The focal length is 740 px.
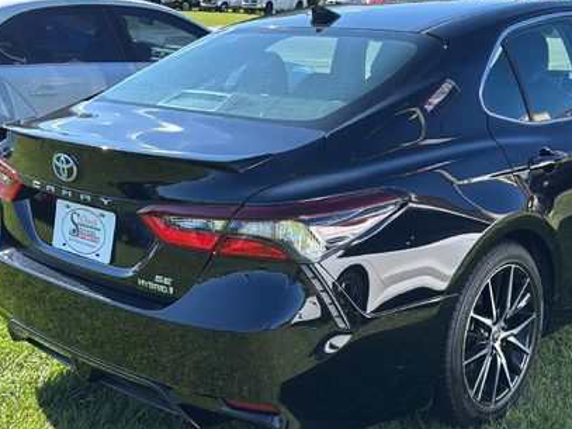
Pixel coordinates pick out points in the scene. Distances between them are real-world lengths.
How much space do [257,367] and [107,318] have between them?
1.81 feet

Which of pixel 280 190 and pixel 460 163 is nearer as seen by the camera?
pixel 280 190

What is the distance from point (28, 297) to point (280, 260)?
108cm

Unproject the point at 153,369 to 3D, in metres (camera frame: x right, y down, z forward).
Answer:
(-0.40, 0.47, 2.31)

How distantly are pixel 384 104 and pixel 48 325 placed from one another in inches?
54.6

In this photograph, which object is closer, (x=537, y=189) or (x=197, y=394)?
(x=197, y=394)

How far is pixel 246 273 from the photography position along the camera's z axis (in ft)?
6.94

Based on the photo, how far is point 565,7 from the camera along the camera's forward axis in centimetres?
340

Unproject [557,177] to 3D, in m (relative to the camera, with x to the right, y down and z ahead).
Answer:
(1.09, -0.15, 2.92)

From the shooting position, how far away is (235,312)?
212 centimetres

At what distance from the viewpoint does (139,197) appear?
2.27m

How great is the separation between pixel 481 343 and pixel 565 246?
63 centimetres

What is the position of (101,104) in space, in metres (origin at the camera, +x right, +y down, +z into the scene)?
(-0.73, -0.44, 3.04)

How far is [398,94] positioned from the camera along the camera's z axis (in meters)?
2.53

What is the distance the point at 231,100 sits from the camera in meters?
2.84

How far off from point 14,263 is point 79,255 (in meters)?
0.37

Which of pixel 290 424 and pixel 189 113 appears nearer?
pixel 290 424

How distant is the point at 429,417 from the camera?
2.80 metres

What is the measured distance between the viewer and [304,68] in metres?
2.98

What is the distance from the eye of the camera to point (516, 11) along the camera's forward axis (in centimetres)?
310

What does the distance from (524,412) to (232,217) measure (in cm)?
157
